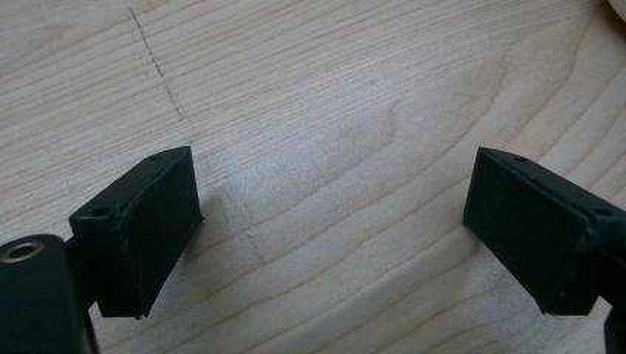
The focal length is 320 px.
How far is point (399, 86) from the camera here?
121 millimetres

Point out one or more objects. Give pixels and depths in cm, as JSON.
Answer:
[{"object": "grain", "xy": [332, 193], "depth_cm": 10.4}]

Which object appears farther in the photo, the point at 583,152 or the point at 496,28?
the point at 496,28

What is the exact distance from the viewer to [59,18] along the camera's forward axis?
0.129 meters

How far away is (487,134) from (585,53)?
6.2 centimetres

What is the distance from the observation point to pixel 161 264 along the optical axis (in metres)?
0.074

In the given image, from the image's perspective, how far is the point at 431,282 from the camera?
0.093 metres

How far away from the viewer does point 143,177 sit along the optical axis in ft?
0.238

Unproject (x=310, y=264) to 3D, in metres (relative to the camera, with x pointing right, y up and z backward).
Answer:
(-0.001, -0.026, -0.095)

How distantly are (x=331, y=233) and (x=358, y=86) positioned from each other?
0.057 meters

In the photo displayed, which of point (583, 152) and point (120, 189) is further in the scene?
point (583, 152)

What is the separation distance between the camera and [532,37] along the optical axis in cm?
13.3

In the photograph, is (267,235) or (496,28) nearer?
(267,235)

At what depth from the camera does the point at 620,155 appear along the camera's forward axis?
0.112 metres

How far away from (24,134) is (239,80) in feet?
0.248

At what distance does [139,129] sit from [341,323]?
0.092 metres

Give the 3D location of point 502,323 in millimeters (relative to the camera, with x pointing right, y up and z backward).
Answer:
(53, -41, -89)

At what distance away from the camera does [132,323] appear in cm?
8.7
